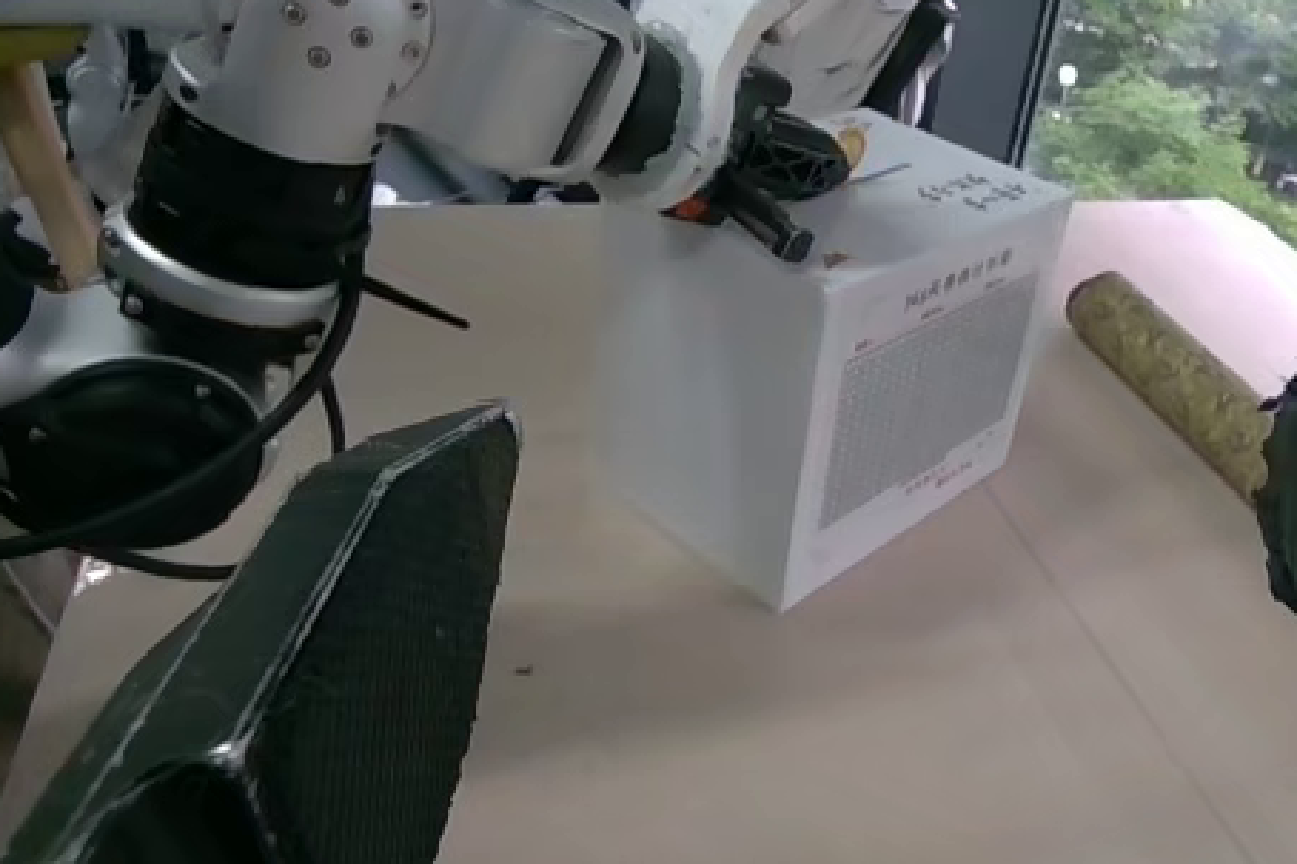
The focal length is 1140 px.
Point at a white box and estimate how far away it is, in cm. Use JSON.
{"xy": [796, 412], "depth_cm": 39.6}
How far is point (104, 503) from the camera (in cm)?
29.2
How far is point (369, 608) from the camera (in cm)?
7.1
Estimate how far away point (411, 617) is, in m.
0.077
